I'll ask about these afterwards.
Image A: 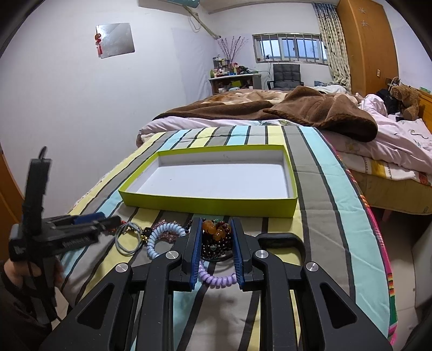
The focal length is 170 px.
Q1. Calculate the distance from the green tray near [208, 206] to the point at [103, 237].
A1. 7.1 inches

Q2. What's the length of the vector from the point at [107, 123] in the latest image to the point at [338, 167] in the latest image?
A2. 59.8 inches

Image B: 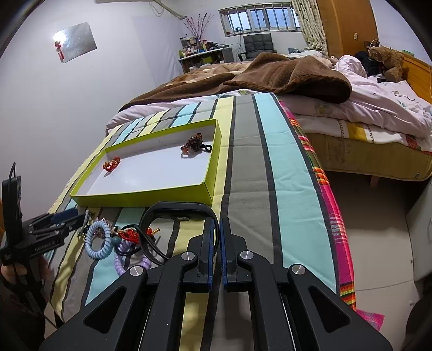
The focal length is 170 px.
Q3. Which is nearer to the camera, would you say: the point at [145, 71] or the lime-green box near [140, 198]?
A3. the lime-green box near [140, 198]

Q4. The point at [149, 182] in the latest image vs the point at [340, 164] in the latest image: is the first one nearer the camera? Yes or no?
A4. yes

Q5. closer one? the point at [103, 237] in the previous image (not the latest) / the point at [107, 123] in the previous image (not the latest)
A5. the point at [103, 237] in the previous image (not the latest)

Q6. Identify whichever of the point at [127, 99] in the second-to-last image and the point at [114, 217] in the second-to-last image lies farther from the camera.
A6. the point at [127, 99] in the second-to-last image

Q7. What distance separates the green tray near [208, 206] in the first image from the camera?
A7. 8.5 inches

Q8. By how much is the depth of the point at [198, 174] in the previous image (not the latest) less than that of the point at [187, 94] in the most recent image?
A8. 17.1 inches

